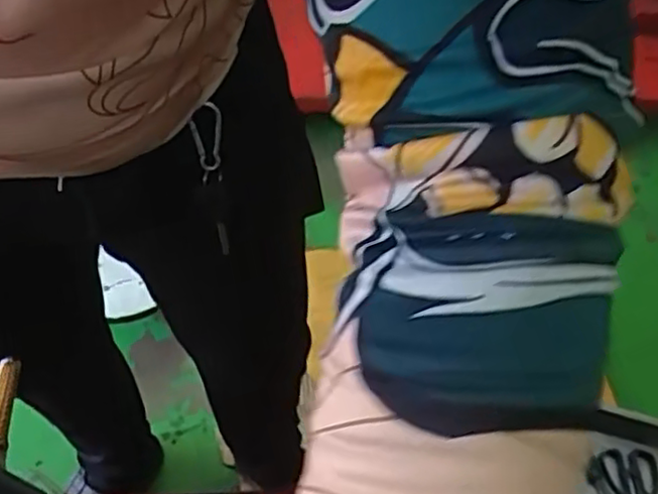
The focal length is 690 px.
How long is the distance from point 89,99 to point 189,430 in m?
0.98

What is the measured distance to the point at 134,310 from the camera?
117.6 cm

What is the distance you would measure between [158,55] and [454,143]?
22.5 centimetres

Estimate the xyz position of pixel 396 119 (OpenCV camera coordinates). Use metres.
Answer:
(0.020, -0.038, 0.204)

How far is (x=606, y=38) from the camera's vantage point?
194 mm

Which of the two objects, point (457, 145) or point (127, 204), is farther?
point (127, 204)

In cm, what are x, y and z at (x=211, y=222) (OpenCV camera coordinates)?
(-10.0, -2.1, 58.0)

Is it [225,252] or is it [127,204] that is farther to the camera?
[225,252]

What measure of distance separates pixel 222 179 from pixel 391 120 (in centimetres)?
37.1

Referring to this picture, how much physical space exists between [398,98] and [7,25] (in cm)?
15.3

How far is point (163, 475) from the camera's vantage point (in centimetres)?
118.0

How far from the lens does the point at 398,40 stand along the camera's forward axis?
193mm

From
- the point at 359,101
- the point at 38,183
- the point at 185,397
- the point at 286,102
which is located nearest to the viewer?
the point at 359,101

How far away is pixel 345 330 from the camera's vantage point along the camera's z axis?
22.0 centimetres

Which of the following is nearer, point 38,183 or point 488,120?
point 488,120

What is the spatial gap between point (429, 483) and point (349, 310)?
6.3 centimetres

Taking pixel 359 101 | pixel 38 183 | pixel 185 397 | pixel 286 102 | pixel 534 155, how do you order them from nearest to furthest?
pixel 534 155 → pixel 359 101 → pixel 38 183 → pixel 286 102 → pixel 185 397

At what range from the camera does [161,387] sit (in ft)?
4.17

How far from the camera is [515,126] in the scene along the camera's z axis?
19.1 centimetres

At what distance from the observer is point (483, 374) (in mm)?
192

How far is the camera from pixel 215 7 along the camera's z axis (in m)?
0.38

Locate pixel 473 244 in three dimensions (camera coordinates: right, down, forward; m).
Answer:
(0.040, -0.001, 0.195)
